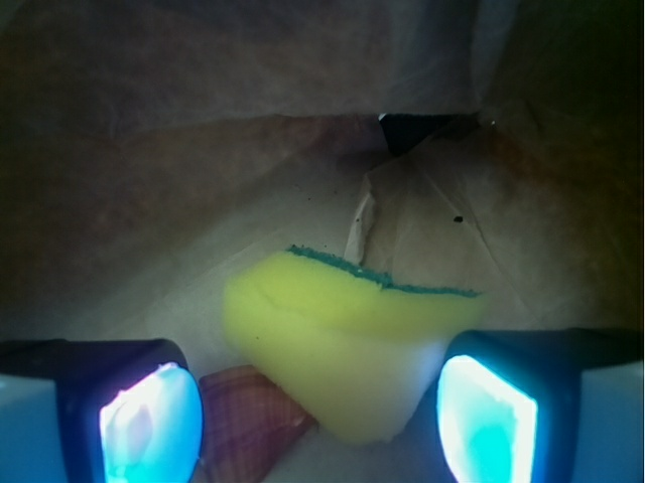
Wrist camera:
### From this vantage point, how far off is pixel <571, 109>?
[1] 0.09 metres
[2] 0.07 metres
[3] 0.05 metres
2

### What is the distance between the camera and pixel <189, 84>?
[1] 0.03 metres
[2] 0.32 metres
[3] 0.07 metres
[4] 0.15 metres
3

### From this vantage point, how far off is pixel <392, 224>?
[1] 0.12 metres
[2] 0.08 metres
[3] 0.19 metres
1

